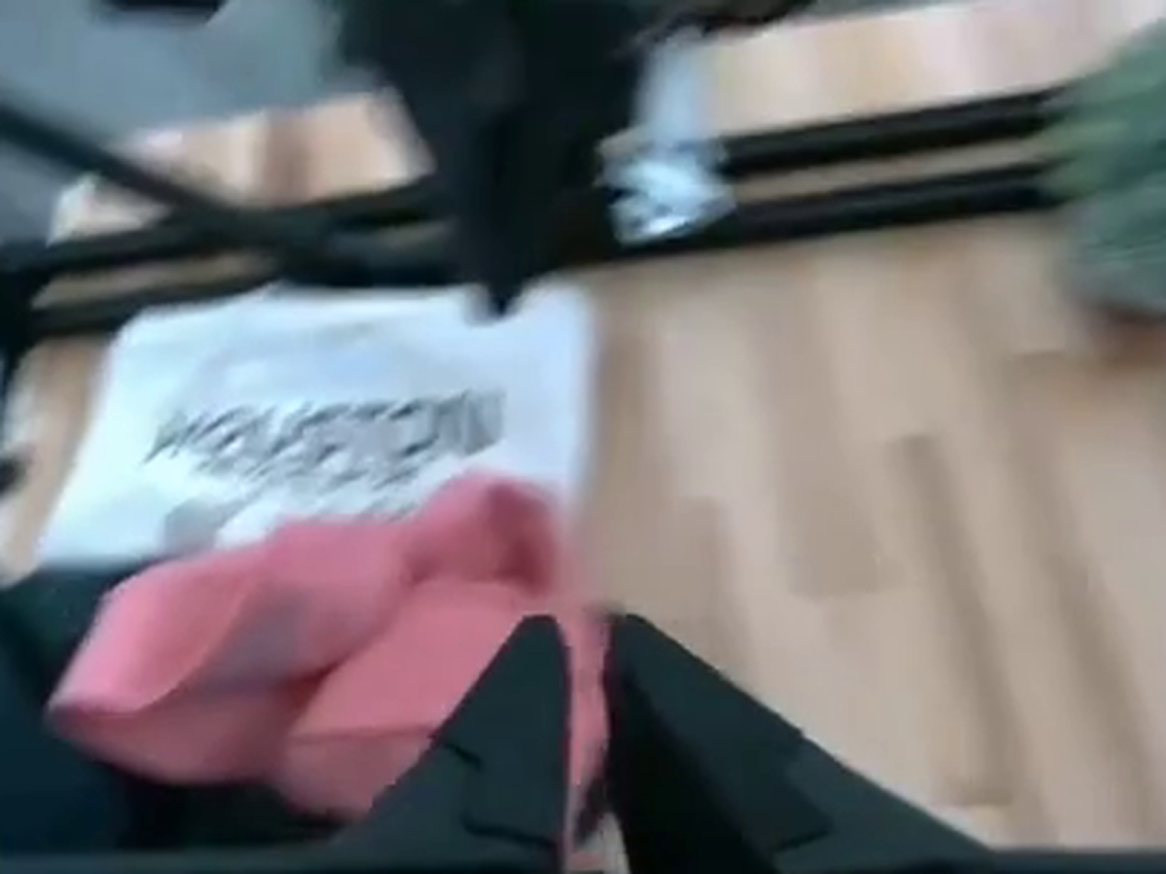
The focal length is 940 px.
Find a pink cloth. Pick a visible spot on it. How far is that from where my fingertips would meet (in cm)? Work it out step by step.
Where the fingertips would meet: at (596, 680), depth ≈ 10.9 cm
Pink cloth: at (284, 659), depth ≈ 31.2 cm
Forward = object depth - fingertip depth = 31.2 - 10.9 = 20.3 cm
Right of the fingertips ≈ -8.4 cm
Down from the fingertips ≈ 2.8 cm
Total distance = √(forward² + right² + down²) = √(20.3² + (-8.4)² + 2.8²) = 22.1 cm
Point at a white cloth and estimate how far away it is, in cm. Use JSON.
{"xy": [295, 402], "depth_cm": 52.5}
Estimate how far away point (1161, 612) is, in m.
0.41
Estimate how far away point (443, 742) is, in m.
0.07
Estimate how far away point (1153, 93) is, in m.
0.40
